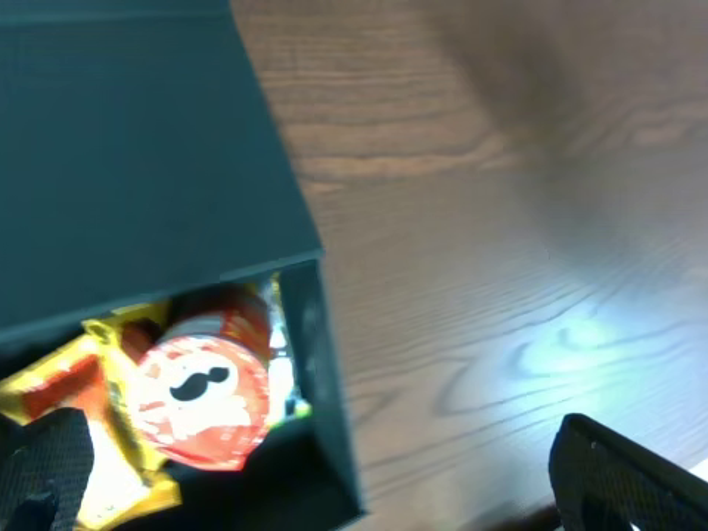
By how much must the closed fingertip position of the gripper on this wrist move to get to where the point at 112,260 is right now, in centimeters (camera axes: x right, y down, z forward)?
(-11.5, -3.6, 14.0)

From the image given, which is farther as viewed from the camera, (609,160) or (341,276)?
(609,160)

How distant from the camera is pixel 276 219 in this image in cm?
27.8

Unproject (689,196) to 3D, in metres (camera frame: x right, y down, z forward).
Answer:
(0.411, -0.084, 0.618)

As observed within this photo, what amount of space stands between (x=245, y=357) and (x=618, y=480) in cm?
17.9

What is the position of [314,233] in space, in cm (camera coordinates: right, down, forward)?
(-2.4, -1.9, 28.4)

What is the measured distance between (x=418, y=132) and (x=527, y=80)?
0.14 metres

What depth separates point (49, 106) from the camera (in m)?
0.25

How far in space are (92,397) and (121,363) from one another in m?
0.03

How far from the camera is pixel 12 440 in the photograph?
0.07m

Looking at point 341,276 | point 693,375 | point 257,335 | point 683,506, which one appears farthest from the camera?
point 693,375

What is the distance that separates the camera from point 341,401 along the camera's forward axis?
0.997ft

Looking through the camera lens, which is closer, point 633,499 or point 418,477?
point 633,499

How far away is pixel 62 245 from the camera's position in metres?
0.23

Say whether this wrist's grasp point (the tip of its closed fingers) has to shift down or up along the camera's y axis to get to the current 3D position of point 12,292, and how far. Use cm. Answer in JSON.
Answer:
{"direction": "up", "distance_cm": 2.1}

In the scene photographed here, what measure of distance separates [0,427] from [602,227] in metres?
0.56

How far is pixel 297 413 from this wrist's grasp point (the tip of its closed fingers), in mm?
283

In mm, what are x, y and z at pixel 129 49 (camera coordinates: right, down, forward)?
(-136, -130, 278)

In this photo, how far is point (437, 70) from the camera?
41.1 centimetres

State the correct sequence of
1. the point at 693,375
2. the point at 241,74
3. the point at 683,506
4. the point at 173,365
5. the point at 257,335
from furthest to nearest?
the point at 693,375 > the point at 241,74 > the point at 257,335 > the point at 173,365 > the point at 683,506

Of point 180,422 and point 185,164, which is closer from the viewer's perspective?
point 180,422

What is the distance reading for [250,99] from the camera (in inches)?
11.78

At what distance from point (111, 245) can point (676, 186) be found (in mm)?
632

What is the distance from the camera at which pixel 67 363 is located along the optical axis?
27.3 cm

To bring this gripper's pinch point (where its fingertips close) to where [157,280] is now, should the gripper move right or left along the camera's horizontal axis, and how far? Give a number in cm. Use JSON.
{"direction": "left", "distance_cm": 9.3}

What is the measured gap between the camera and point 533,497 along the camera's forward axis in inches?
20.83

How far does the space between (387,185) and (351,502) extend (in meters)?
0.24
